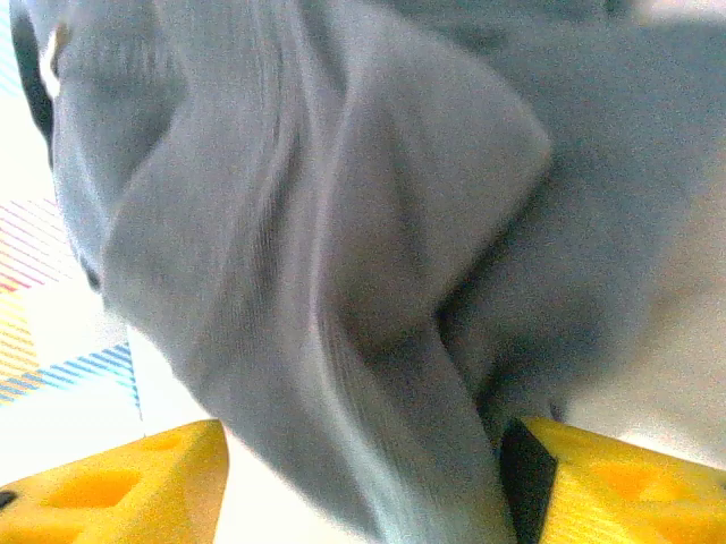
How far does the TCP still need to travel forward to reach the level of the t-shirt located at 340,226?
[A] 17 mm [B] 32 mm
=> [A]
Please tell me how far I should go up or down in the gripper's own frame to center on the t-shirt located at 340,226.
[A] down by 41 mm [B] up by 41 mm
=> [B]
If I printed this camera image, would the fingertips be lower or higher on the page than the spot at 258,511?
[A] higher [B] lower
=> [A]
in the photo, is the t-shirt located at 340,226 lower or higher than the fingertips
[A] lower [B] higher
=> [B]
